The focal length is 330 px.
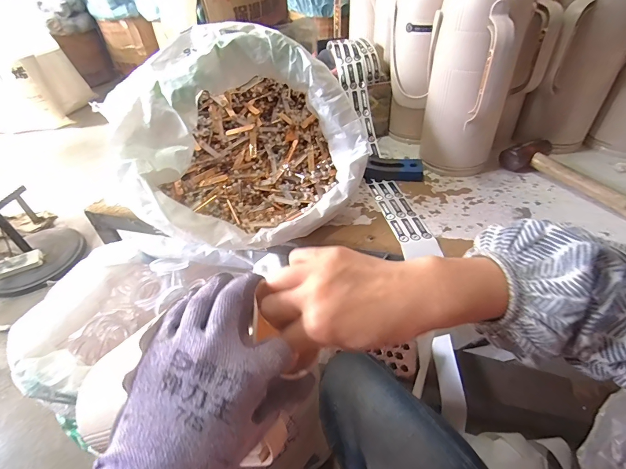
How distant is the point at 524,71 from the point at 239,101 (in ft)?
1.772

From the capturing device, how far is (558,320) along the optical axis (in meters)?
0.203

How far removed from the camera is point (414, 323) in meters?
0.200

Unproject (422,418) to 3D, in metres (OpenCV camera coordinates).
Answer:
(0.154, 0.260, 0.461)

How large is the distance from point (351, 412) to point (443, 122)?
0.514 meters

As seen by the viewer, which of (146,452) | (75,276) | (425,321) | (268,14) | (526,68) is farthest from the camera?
(268,14)

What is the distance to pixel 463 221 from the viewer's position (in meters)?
0.544

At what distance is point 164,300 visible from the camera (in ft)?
1.748

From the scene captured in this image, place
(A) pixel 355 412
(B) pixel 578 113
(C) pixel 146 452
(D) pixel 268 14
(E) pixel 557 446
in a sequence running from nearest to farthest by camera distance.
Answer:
1. (C) pixel 146 452
2. (A) pixel 355 412
3. (B) pixel 578 113
4. (E) pixel 557 446
5. (D) pixel 268 14

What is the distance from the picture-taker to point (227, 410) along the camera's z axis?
0.534ft

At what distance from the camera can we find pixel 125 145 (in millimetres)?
500

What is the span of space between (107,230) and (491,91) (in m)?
0.747

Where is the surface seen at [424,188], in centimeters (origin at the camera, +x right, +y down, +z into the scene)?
(21.5, -8.8, 62.8)

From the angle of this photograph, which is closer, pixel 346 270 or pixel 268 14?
pixel 346 270

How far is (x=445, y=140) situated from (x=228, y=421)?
0.599 metres

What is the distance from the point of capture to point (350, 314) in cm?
20.1

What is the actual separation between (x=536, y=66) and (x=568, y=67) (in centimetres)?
5.5

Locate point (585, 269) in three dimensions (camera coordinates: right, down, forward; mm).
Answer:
(161, 20, 194)

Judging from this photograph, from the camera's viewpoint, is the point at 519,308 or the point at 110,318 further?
the point at 110,318

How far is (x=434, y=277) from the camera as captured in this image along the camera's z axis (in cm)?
21.1

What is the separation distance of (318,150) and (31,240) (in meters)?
1.783

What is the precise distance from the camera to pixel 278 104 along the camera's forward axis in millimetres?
688
